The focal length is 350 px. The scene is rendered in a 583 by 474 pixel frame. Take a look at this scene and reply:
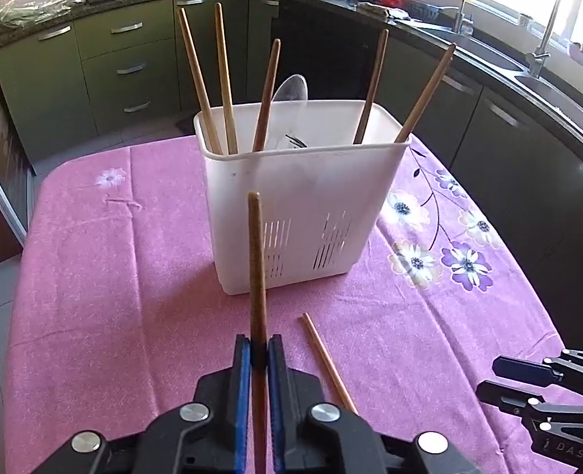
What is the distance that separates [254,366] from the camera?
117mm

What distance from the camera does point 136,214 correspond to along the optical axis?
1.196ft

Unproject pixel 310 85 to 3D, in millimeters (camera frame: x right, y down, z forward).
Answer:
(92, -645, 1369)

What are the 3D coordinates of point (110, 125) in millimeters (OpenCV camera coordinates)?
(-926, -601, 1558)

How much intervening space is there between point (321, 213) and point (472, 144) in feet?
2.72

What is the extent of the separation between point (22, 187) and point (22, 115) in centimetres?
35.8

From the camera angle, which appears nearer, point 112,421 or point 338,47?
point 112,421

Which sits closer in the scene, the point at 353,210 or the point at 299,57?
the point at 353,210

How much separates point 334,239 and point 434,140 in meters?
0.86

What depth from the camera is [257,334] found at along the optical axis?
119mm

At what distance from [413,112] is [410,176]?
0.902 ft

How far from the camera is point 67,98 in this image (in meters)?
1.30

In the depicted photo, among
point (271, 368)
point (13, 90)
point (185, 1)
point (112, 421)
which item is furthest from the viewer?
point (185, 1)

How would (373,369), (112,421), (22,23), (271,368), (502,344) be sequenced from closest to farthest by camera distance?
(271,368), (112,421), (373,369), (502,344), (22,23)

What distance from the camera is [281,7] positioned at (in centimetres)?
129.1

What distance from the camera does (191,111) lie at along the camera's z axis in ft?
5.91

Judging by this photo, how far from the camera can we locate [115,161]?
42.8cm

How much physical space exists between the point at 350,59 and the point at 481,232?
3.113 ft

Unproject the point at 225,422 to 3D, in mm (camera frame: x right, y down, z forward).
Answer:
(-16, 46, 77)

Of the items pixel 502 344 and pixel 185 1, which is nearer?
pixel 502 344

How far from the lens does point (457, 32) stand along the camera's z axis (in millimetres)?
1091

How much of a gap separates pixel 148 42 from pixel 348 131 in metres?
1.55

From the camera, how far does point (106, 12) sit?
1.12m
